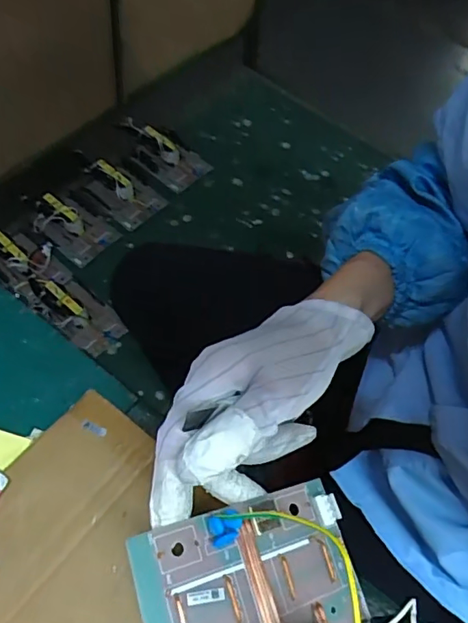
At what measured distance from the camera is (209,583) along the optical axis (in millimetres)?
238

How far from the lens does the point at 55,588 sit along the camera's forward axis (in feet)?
0.974

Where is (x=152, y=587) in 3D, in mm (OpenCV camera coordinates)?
(-37, 125, 229)

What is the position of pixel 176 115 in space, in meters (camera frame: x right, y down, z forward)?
(-0.129, -0.442, 1.175)

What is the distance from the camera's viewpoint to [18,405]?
1.209 ft

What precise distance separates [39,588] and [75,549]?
0.027 meters

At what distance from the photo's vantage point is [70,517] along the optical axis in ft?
1.049

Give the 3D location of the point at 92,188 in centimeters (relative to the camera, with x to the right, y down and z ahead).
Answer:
(-30.8, -26.7, 112.8)

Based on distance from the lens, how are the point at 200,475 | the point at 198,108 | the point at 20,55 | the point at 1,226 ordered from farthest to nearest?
the point at 198,108 > the point at 1,226 > the point at 20,55 > the point at 200,475

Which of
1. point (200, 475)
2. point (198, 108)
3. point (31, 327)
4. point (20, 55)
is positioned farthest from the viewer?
point (198, 108)

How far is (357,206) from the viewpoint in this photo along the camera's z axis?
0.350 m

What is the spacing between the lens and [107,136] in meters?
1.170

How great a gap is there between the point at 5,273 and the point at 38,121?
1.189ft

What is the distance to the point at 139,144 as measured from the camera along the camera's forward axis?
117.9 cm

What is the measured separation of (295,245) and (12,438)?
2.736 feet

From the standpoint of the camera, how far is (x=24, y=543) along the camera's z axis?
31.2cm

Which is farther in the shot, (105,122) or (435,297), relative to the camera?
(105,122)

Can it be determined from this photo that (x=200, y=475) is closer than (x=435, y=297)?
Yes

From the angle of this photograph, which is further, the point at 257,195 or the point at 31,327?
the point at 257,195

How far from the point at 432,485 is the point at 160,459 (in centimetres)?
24.1

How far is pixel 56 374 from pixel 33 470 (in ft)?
0.233

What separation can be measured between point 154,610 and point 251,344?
129 mm

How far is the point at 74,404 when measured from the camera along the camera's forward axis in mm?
361
